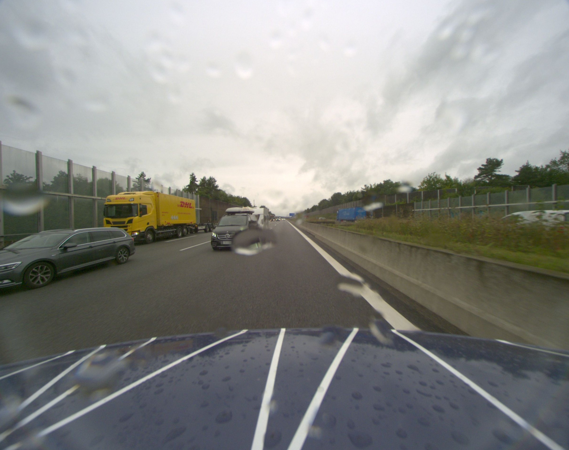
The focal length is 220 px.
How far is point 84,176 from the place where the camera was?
17.0 metres

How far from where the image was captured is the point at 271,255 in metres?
9.55

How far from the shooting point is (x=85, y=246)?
7101mm

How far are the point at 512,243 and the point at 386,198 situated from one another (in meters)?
77.7

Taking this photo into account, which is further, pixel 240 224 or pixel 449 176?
pixel 449 176

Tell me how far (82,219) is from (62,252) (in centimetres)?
3761

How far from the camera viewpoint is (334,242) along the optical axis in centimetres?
1011

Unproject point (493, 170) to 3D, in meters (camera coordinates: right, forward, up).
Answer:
(56.75, 58.43, 14.80)

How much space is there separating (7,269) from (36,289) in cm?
75

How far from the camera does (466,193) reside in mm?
36322

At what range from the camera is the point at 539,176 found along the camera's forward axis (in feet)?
190

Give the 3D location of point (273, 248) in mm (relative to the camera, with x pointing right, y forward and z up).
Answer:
(-570, 11615, -1260)

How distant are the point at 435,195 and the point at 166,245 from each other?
71470mm

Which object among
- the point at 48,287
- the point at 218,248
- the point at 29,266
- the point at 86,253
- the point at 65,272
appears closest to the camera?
the point at 29,266

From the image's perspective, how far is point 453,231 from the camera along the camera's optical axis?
6218mm

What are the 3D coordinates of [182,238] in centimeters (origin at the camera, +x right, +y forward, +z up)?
(-967, 2040, -130)

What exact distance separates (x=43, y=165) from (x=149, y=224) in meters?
7.36

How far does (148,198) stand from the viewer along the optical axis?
1604 cm

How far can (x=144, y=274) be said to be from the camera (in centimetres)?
699

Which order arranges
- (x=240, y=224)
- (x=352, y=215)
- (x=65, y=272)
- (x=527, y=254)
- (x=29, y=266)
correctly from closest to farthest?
(x=527, y=254) < (x=29, y=266) < (x=65, y=272) < (x=240, y=224) < (x=352, y=215)

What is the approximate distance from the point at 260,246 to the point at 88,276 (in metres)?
7.63

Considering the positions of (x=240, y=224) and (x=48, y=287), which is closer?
(x=48, y=287)

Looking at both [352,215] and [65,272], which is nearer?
[65,272]
